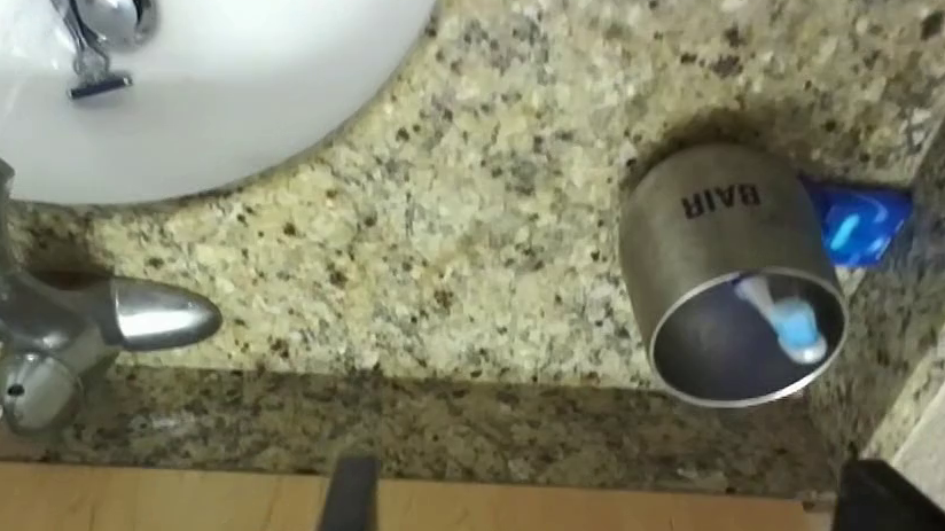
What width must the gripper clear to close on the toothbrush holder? Approx. 8.0 cm.
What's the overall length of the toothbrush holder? Approx. 11.8 cm.
